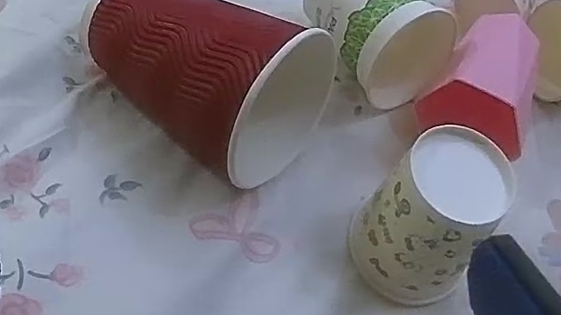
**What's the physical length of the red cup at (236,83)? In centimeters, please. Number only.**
13.7

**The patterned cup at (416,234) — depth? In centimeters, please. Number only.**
22.7

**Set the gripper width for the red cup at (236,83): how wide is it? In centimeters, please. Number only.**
7.9

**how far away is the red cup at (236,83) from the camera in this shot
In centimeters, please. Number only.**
24.5

